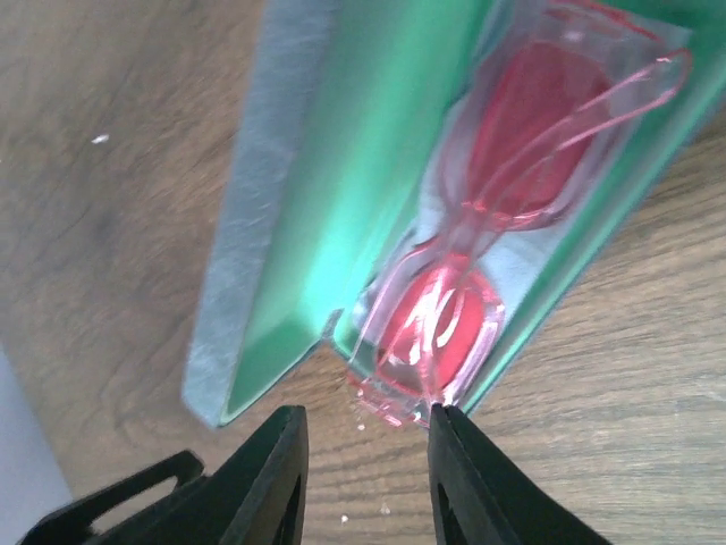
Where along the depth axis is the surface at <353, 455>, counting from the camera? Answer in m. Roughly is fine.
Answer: ~0.23 m
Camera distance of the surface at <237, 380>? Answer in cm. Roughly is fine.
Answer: ~13 cm
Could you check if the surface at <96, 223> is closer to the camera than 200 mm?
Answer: No
